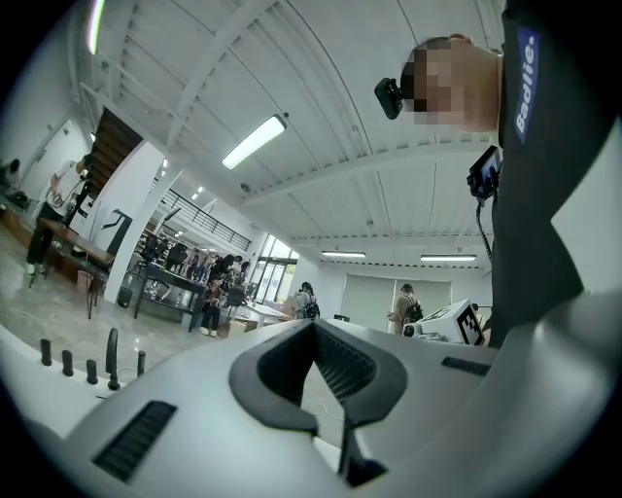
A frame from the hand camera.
<question>depth from camera for the spot at 412,154
Give it in feet.</question>
<answer>4.1 feet.</answer>
<question>How far does the camera sit from the spot at 250,118 in feet?</question>
<answer>4.7 feet.</answer>
<question>Which sits further from the lens, the spot at 359,223 or the spot at 283,134?</question>
<answer>The spot at 359,223.</answer>
<question>how far away is the spot at 189,156 from the camera in this shot
Give it in feet.</question>
<answer>6.8 feet.</answer>
<question>What is the Euclidean distance between the spot at 359,223 and the spot at 250,118 in feet?</question>
<answer>8.5 feet.</answer>
<question>Looking at this photo, is the spot at 196,301 or the spot at 357,155 farther from where the picture was taken?</question>
<answer>The spot at 196,301.</answer>
<question>Say how far the spot at 196,301 is from the spot at 412,154. Give it in feet.</question>
<answer>12.8 feet.</answer>
<question>What is the true 3D distance from the spot at 189,156 to the spot at 283,134 in feet?</question>
<answer>6.9 feet.</answer>
